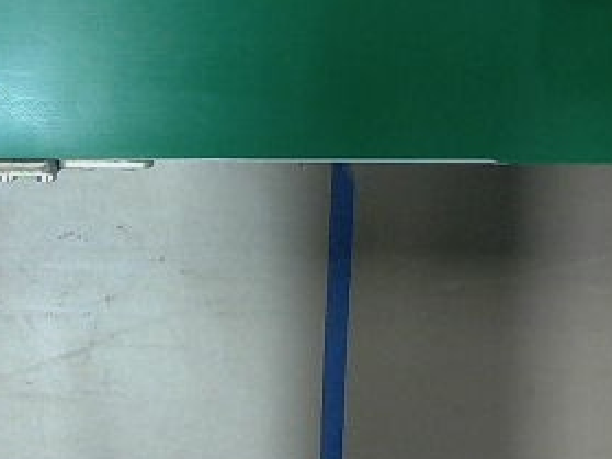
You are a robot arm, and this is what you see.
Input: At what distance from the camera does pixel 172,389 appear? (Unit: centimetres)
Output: 46.1 cm
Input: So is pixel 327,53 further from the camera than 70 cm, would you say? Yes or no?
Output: No
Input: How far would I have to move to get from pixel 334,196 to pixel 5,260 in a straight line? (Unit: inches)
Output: 5.8 in
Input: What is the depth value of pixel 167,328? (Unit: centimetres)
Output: 45.3 cm
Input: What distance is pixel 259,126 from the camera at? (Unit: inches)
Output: 14.2 in
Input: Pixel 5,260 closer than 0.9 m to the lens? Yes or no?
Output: Yes
